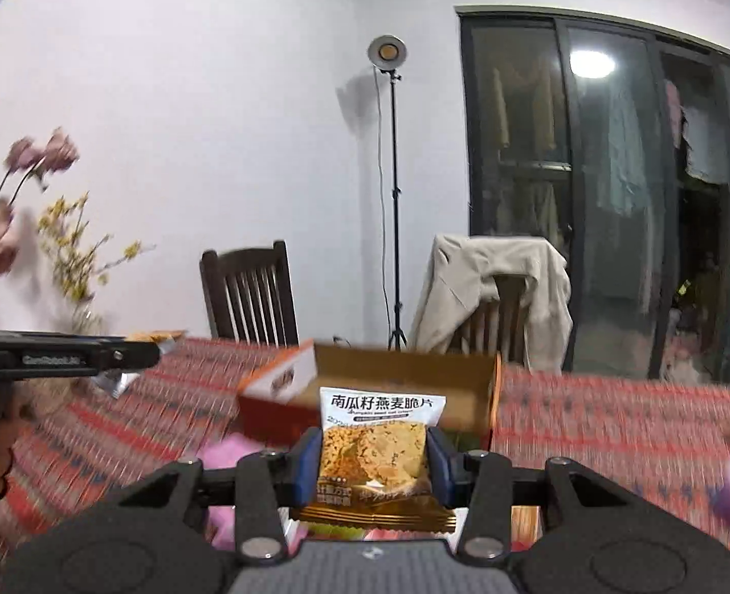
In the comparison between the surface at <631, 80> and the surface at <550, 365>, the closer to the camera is the surface at <550, 365>.
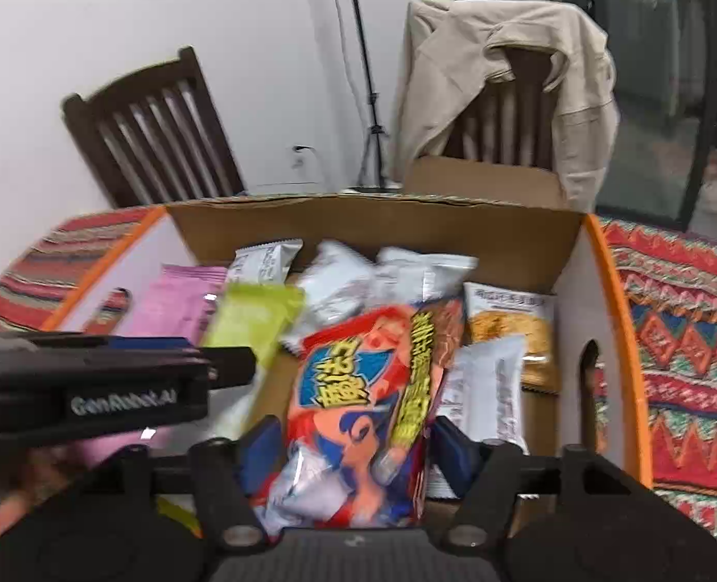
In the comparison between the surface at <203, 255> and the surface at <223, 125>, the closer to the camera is the surface at <203, 255>.
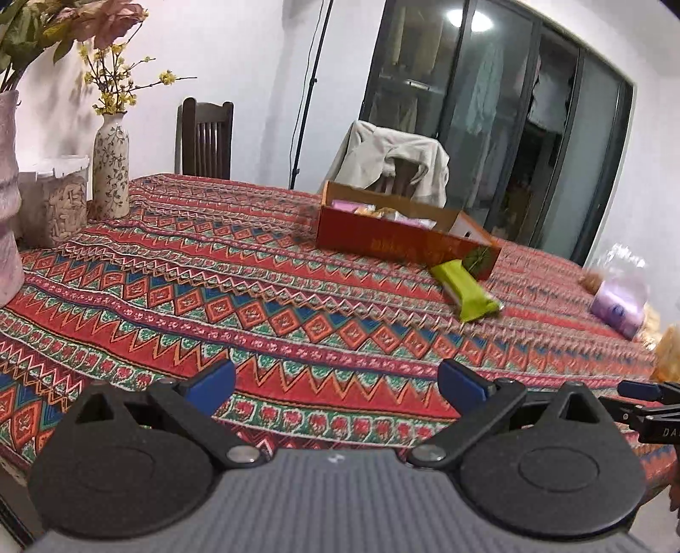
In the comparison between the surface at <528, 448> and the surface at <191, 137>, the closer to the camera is the surface at <528, 448>.
